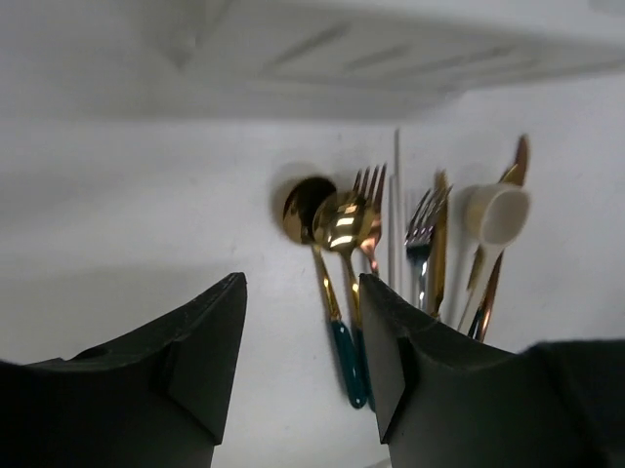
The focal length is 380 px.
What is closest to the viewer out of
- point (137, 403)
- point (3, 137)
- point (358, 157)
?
point (137, 403)

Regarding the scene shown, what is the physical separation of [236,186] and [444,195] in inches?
5.93

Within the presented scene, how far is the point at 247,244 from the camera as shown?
0.228 m

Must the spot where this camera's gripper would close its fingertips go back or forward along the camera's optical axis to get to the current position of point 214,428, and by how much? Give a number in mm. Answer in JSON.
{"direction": "back", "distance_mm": 45}

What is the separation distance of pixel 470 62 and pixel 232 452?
0.895ft

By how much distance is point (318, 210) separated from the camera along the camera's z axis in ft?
0.718

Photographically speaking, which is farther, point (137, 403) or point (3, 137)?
point (3, 137)

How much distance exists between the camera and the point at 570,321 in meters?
0.391

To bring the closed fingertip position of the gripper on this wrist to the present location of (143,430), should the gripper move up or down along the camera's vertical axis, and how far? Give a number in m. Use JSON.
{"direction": "down", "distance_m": 0.017}

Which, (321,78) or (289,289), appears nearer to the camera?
(321,78)

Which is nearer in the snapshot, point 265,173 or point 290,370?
point 265,173

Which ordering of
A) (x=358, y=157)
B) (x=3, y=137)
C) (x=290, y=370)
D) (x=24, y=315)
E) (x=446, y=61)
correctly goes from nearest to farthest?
(x=446, y=61), (x=3, y=137), (x=24, y=315), (x=358, y=157), (x=290, y=370)

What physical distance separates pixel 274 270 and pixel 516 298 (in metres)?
0.234

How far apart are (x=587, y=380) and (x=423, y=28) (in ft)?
0.318

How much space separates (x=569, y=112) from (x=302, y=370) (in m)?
0.294

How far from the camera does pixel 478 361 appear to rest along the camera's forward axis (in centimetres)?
6.5

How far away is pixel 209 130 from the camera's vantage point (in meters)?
0.202

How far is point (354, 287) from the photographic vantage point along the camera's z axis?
0.868ft

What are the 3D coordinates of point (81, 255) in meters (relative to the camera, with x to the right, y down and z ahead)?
(-0.119, 0.008, 0.194)

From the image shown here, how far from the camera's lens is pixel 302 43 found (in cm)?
11.9

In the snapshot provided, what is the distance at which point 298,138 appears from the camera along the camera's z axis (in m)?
0.223

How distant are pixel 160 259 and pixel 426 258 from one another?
185 mm

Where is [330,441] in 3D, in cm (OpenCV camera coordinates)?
(1.2, 15.9, 30.0)

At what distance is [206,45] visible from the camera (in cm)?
19.0

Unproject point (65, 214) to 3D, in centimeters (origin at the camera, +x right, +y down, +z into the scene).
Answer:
(-12.2, -1.3, 18.6)

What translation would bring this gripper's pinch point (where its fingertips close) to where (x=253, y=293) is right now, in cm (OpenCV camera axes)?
(-3.3, 1.8, 8.9)

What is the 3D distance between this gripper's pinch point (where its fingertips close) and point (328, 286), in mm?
108
